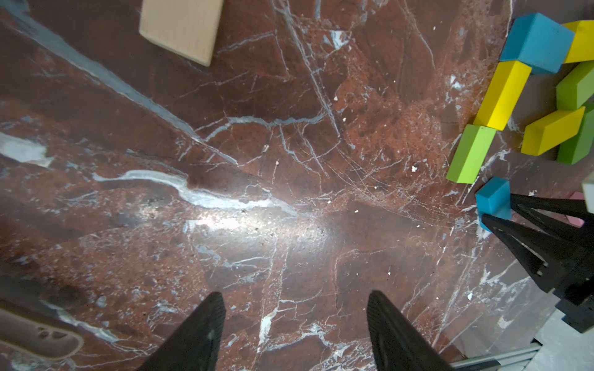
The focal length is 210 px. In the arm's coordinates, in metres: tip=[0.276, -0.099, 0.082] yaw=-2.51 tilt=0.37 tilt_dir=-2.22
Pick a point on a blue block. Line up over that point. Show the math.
Blue block: at (539, 41)
Where the gripper would land: (263, 221)
Offset right in the image ≈ 0.228 m
Offset up in the image ≈ 0.121 m
Image right, in the arm's axes = (cos(yaw), sin(yaw)) = (cos(-2.51), sin(-2.51)) = (-0.807, -0.590)
Image up, in the arm's axes = (-sin(yaw), cos(yaw)) = (0.590, -0.807)
Move = offset right * image right + offset up * image up = 0.228 * (-0.807, -0.590) + 0.121 * (0.590, -0.807) = (-0.113, -0.232) m
Goal = tip + move = (0.276, -0.099) + (-0.113, -0.232) = (0.163, -0.331) m
Length of the move = sqrt((-0.113)^2 + (-0.232)^2) = 0.258 m
Already lined up (within 0.02 m)? 0.258 >= 0.02, so no
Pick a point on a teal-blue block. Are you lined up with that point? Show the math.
Teal-blue block: at (493, 196)
Where the gripper would land: (263, 221)
Offset right in the image ≈ 0.246 m
Offset up in the image ≈ -0.011 m, after correcting for the viewing angle (in raw pixels, the point is above the landing spot)
Image right, in the arm's axes = (cos(yaw), sin(yaw)) = (cos(-2.51), sin(-2.51)) = (-0.807, -0.590)
Image up, in the arm's axes = (-sin(yaw), cos(yaw)) = (0.590, -0.807)
Move = offset right * image right + offset up * image up = 0.246 * (-0.807, -0.590) + (-0.011) * (0.590, -0.807) = (-0.205, -0.136) m
Goal = tip + move = (0.276, -0.099) + (-0.205, -0.136) = (0.071, -0.235) m
Length of the move = sqrt((-0.205)^2 + (-0.136)^2) = 0.246 m
Lined up (within 0.02 m)? 0.246 >= 0.02, so no
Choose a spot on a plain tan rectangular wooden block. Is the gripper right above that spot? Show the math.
Plain tan rectangular wooden block: at (178, 23)
Where the gripper would land: (263, 221)
Offset right in the image ≈ -0.035 m
Offset up in the image ≈ 0.112 m
Image right, in the arm's axes = (cos(yaw), sin(yaw)) = (cos(-2.51), sin(-2.51)) = (-0.807, -0.590)
Image up, in the arm's axes = (-sin(yaw), cos(yaw)) = (0.590, -0.807)
Move = offset right * image right + offset up * image up = -0.035 * (-0.807, -0.590) + 0.112 * (0.590, -0.807) = (0.094, -0.070) m
Goal = tip + move = (0.276, -0.099) + (0.094, -0.070) = (0.370, -0.169) m
Length of the move = sqrt(0.094^2 + (-0.070)^2) = 0.117 m
Lined up (within 0.02 m)? 0.117 >= 0.02, so no
